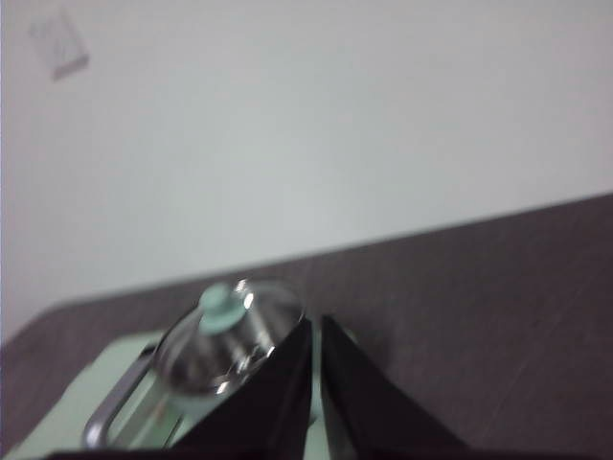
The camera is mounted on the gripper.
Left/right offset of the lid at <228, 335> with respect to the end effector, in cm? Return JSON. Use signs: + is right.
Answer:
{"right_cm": -7.9}
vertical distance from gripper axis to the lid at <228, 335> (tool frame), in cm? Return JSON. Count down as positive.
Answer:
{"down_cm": 16.3}
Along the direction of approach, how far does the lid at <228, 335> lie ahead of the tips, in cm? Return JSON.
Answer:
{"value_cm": 22.9}
